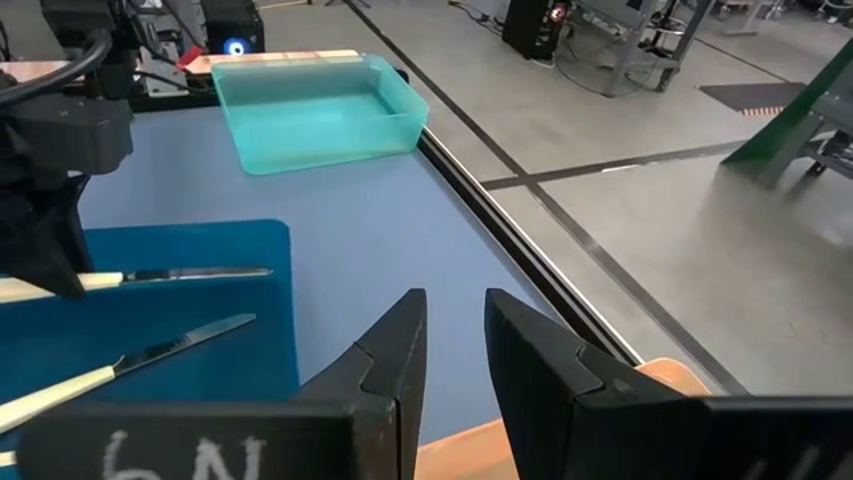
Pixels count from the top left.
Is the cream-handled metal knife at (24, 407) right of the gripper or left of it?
Left.
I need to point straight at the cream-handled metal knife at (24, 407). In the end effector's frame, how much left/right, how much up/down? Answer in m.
Move the gripper 0.285 meters to the left and 0.159 meters down.
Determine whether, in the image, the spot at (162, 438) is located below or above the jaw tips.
The spot at (162, 438) appears below the jaw tips in the image.
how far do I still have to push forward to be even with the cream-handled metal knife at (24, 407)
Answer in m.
That'd be 0.139 meters.
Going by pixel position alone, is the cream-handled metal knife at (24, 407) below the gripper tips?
Yes.
